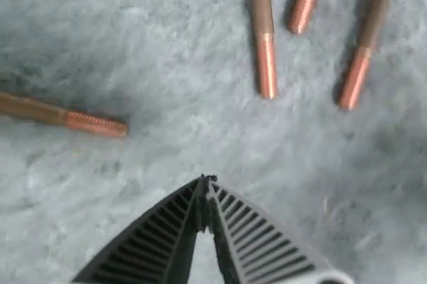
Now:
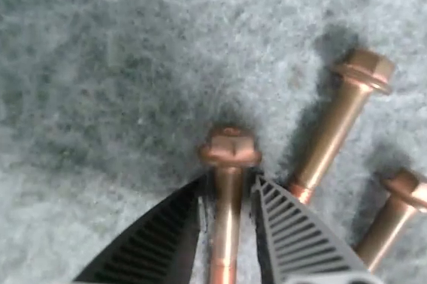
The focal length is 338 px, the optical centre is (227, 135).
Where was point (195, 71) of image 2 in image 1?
out of view
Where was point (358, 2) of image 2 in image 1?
out of view
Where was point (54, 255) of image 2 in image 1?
[136, 61]
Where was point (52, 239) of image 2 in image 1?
[133, 48]
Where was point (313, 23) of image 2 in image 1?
out of view
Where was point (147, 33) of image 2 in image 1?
out of view
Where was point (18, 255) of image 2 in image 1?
[110, 63]
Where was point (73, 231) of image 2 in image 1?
[147, 41]
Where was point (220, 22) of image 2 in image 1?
out of view
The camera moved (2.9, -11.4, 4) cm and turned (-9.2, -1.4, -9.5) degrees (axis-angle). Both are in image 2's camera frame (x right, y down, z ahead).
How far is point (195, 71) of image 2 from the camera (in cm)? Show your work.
Same point in image 1: out of view, so can't triangulate
Depth by eye ≈ 11.3 cm
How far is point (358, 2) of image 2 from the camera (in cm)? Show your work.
Same point in image 1: out of view, so can't triangulate
Depth by eye ≈ 11.4 cm
